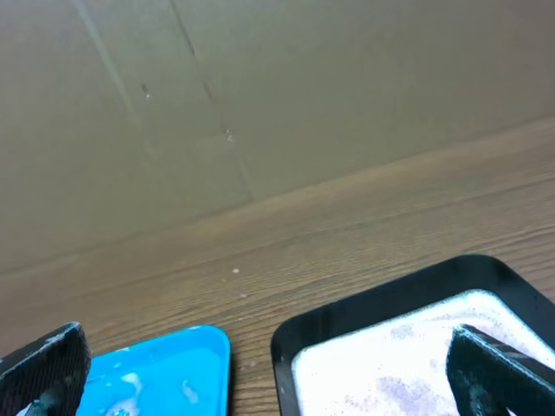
Can you see whether the surface at (206,201) or the surface at (239,230) is farther from the camera?
1: the surface at (239,230) 2: the surface at (206,201)
2
Give the depth of the surface at (497,334) relative to the camera.
1: 273 mm 2: 788 mm 3: 463 mm 4: 160 mm
1
Need depth of the surface at (17,80) from the camera.
1: 609 mm 2: 225 mm 3: 1004 mm 4: 370 mm
1
In this picture, how far from the camera is the surface at (322,332)?
1: 315 mm 2: 224 mm
1
From the surface at (17,80), how far is the surface at (239,230)?
1: 677 mm 2: 452 mm 3: 303 mm
2
